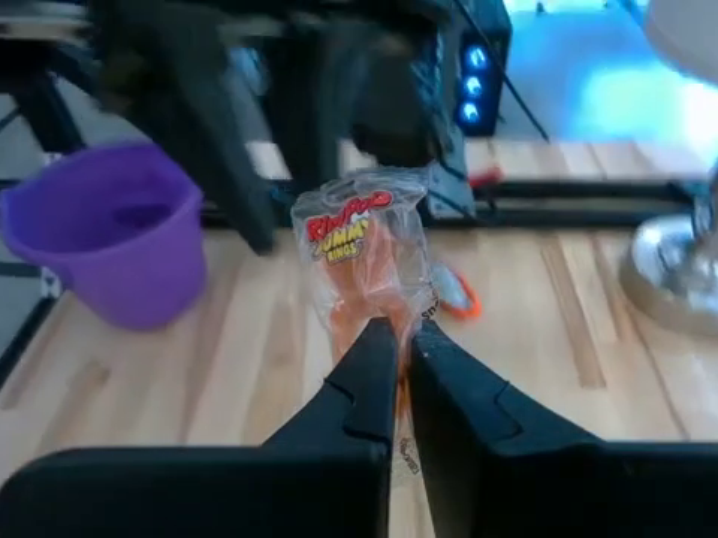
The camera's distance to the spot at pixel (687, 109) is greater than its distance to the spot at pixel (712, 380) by 1.62m.
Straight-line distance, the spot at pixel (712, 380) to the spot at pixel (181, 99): 0.47m.
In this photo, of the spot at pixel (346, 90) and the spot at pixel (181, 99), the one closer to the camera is the spot at pixel (181, 99).
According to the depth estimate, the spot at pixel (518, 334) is 0.46m from the camera.
